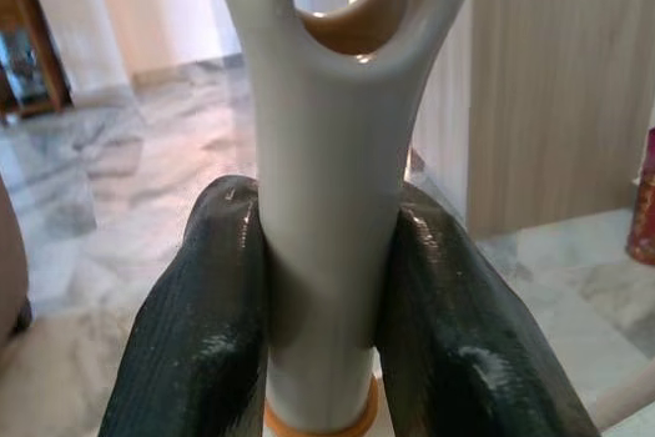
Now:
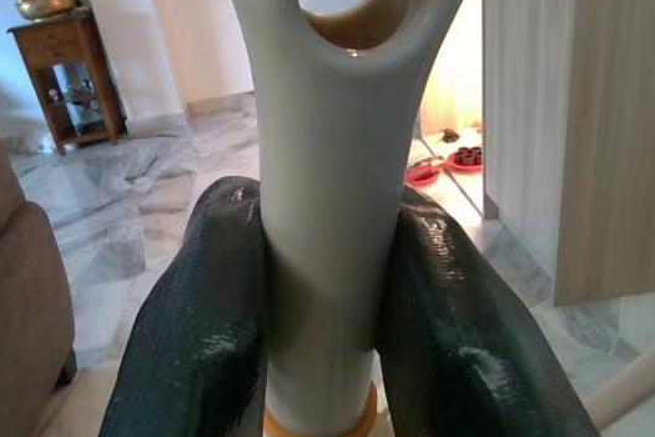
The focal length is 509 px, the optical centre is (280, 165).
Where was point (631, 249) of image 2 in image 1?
[528, 186]
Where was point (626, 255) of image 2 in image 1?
[524, 192]
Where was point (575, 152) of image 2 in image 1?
[479, 101]
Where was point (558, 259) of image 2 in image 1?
[468, 197]
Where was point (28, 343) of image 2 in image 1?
out of view
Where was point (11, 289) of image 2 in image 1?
out of view
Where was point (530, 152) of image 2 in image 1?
[445, 105]
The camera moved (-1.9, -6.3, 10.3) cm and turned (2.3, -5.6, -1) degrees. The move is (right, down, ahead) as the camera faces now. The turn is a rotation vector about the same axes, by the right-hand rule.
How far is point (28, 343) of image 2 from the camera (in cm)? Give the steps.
Match in image 1: out of view, so can't triangulate
Depth ≈ 94.9 cm
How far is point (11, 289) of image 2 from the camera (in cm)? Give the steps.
Match in image 1: out of view, so can't triangulate
Depth ≈ 91.8 cm
